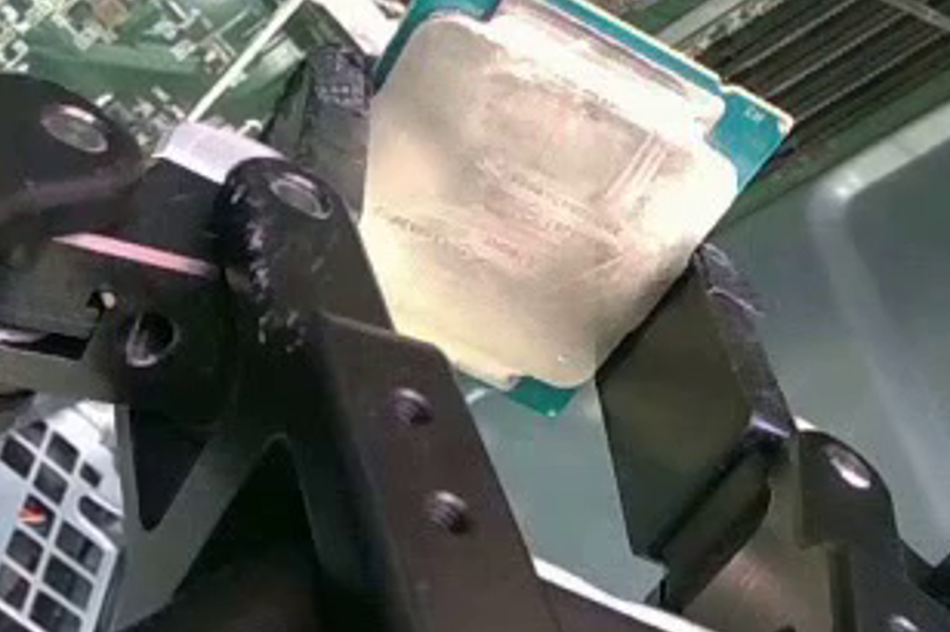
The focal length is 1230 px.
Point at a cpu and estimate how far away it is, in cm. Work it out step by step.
Location: (544, 189)
Endpoints: (372, 98), (680, 274)
Apparent size = sqrt((680 - 372)^2 + (274 - 98)^2) = 355 px
Actual size ≈ 4.2 cm
Depth = focal length * actual size / apparent size = 1230 * 4.2 / 355 = 14.6 cm
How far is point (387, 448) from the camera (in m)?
0.082
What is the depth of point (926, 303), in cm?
26.2
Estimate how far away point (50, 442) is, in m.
0.366
